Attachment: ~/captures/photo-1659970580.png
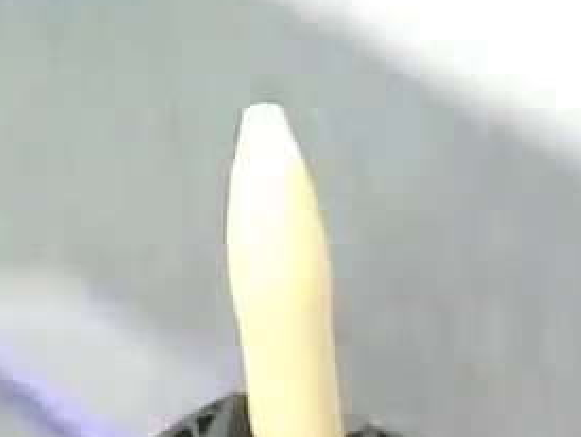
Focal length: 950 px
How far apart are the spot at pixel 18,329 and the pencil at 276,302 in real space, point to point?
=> 13.3 inches
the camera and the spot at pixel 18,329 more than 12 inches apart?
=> yes
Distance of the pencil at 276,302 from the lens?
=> 4.3 inches
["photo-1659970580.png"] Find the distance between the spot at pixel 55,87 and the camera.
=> 20.3 inches
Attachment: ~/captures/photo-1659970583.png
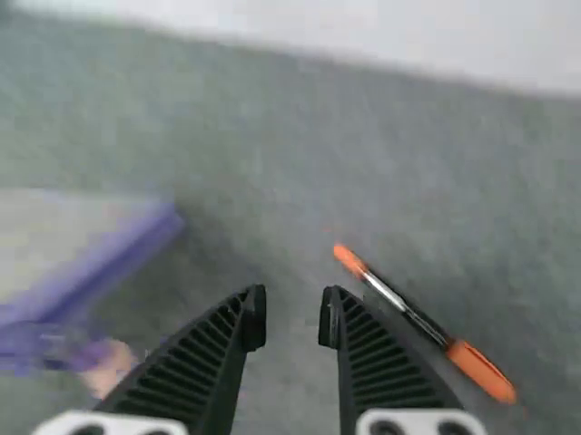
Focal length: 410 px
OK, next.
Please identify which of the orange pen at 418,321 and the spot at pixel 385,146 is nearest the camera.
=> the orange pen at 418,321
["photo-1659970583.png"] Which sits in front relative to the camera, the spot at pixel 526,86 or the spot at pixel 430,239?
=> the spot at pixel 430,239
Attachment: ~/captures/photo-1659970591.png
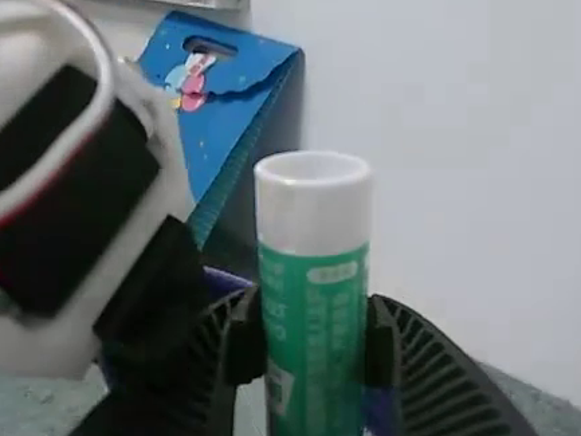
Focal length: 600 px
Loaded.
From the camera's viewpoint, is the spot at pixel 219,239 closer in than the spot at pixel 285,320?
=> no
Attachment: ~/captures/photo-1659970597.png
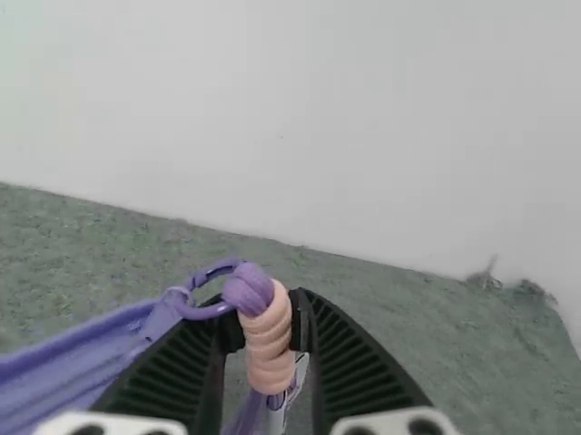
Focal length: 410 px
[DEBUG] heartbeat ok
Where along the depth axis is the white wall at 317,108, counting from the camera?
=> 15.5 inches
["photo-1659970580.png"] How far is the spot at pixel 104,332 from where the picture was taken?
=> 16.7 inches
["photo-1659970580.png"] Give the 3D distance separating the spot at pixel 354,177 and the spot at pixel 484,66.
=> 4.1 inches
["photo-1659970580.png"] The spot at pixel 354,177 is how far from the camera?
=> 19.2 inches
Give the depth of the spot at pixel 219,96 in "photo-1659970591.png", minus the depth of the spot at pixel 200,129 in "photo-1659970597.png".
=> 5.8 inches
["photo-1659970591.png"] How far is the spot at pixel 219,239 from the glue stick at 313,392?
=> 21.7 inches
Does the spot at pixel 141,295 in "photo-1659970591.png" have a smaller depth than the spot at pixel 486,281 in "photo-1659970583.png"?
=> yes
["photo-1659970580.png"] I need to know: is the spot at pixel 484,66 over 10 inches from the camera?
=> yes
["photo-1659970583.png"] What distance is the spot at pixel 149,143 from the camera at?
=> 13.5 inches
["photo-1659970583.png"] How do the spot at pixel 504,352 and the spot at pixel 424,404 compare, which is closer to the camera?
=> the spot at pixel 424,404
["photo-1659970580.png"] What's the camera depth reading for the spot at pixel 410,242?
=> 18.2 inches
